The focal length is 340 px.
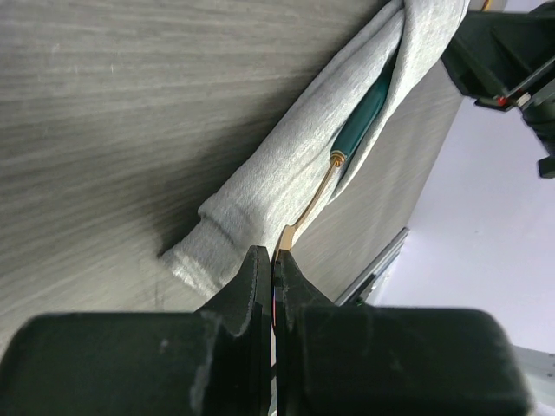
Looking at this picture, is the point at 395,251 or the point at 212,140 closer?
the point at 212,140

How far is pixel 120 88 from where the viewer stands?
10.8 centimetres

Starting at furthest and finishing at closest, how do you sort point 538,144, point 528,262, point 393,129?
point 528,262 > point 538,144 > point 393,129

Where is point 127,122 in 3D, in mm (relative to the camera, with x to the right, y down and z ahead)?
(-51, -30, 116)

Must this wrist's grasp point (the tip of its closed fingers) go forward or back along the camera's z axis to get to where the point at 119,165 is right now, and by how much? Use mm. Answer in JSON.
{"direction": "back", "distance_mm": 29}

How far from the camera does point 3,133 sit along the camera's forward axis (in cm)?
8.9

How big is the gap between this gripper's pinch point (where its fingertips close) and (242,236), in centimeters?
1.4

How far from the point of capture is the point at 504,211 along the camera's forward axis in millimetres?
687

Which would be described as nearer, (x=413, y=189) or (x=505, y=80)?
(x=505, y=80)

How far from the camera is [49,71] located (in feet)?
0.30

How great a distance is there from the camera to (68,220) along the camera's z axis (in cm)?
11.4

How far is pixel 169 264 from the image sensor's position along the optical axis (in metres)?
0.16

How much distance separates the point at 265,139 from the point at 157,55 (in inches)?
2.75

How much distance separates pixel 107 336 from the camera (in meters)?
0.03

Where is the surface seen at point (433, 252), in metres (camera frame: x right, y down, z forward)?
(0.372, 0.103, 0.815)

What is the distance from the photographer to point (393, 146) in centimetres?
39.2

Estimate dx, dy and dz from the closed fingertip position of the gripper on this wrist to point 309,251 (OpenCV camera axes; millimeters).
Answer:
(33, 21, 175)

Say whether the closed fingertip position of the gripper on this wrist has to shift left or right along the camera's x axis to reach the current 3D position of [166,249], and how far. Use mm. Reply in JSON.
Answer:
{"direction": "left", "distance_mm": 49}

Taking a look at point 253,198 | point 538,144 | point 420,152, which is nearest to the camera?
point 253,198

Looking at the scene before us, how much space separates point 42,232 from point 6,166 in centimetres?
2.5

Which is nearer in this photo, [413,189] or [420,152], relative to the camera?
[420,152]

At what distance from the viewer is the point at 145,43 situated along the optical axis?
108mm

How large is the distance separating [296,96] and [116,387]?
18.1cm

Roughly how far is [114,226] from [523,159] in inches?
28.97

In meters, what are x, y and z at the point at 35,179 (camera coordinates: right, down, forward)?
(-0.072, -0.009, 0.100)

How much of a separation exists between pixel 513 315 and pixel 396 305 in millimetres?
269

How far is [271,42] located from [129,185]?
90 mm
